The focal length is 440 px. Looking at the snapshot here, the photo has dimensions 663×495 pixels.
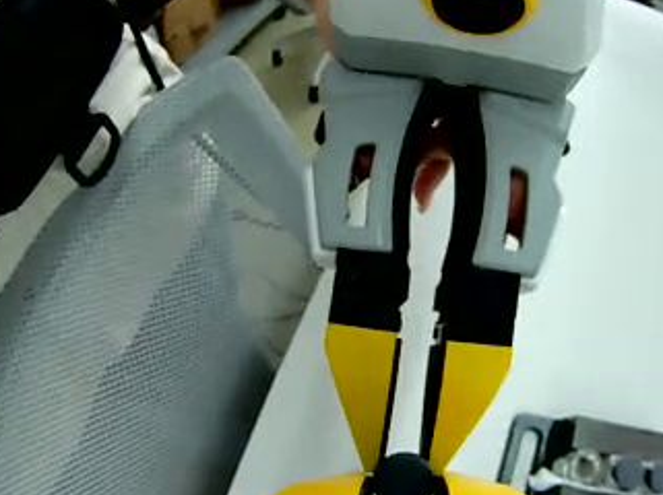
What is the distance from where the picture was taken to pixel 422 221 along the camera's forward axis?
0.340 meters

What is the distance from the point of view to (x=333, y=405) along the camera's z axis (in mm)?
278

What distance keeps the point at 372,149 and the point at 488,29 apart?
0.055m

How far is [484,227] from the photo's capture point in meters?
0.128

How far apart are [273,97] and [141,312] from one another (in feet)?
4.835

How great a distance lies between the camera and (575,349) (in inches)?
10.66

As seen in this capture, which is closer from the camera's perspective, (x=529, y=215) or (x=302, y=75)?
(x=529, y=215)

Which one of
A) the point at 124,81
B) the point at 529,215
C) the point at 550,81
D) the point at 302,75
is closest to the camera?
the point at 550,81

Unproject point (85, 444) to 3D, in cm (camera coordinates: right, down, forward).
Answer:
(-15.5, 11.6, 22.1)

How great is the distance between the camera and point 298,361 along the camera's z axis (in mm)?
296

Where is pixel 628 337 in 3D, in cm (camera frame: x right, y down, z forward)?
(21.9, 6.6, 26.7)

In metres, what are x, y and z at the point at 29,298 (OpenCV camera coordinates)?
(-0.165, 0.024, 0.197)

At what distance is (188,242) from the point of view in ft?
0.950

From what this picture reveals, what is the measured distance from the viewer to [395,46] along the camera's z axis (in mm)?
108

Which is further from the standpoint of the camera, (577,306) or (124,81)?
(577,306)

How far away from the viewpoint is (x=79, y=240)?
0.220 m

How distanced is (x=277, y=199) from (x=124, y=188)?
121 mm

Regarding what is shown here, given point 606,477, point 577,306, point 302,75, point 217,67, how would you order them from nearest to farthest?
point 606,477 < point 217,67 < point 577,306 < point 302,75

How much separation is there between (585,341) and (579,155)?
185 millimetres

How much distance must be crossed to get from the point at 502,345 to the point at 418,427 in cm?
16.5

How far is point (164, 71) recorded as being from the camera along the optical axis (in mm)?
263

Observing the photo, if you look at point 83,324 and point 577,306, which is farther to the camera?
point 577,306

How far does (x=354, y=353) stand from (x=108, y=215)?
0.181 metres
